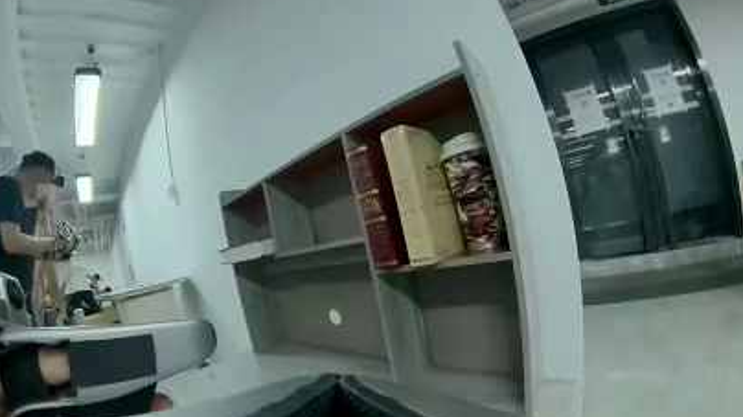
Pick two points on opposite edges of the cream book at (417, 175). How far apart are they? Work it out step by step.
True span ≈ 21.9 cm
Edges: (405, 125), (438, 261)
Span in the image = sqrt((438 - 405)^2 + (261 - 125)^2) = 140 px
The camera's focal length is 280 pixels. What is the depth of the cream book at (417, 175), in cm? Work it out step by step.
Depth = focal length * true span / span in the image = 280 * 21.9 / 140 = 43.8 cm
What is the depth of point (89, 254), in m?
3.437
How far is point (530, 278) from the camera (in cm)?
39.6
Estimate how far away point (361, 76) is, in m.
0.637
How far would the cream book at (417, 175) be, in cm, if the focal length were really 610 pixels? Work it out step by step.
Depth = focal length * true span / span in the image = 610 * 21.9 / 140 = 95.4 cm
